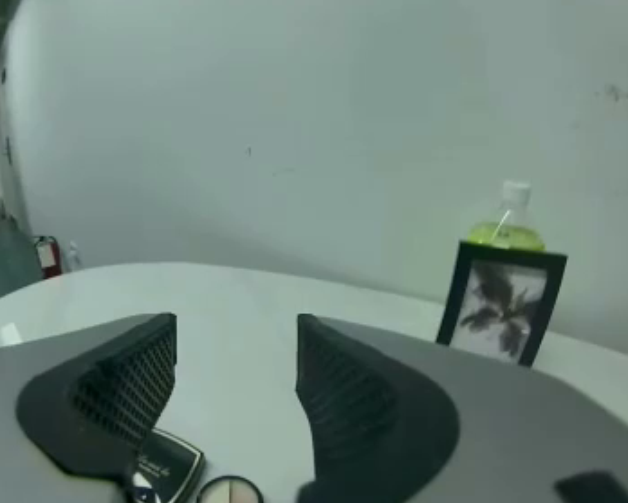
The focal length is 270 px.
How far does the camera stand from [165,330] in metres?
0.095

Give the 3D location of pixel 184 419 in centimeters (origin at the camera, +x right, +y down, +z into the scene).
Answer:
(-11.8, 17.8, 25.0)

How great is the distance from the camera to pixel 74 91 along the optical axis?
66.9cm

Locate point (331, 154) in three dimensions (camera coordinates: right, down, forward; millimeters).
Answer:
(32, -154, 428)

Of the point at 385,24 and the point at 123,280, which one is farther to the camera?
the point at 123,280

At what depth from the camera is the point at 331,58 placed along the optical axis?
1.186 feet

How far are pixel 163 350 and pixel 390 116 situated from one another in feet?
1.308

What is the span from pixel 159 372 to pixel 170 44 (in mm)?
677

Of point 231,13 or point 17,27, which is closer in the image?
point 231,13

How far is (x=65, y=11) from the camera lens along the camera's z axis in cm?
53.0

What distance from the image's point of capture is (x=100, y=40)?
522 mm

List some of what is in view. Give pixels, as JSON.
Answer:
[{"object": "black square compact", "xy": [161, 473]}]

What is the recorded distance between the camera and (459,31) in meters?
0.287

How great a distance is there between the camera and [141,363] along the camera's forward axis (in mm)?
77

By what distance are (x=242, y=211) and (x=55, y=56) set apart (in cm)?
127.8

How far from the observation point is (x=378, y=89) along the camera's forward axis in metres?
0.360

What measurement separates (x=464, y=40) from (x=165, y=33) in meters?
0.618

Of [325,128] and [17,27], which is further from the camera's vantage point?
[17,27]
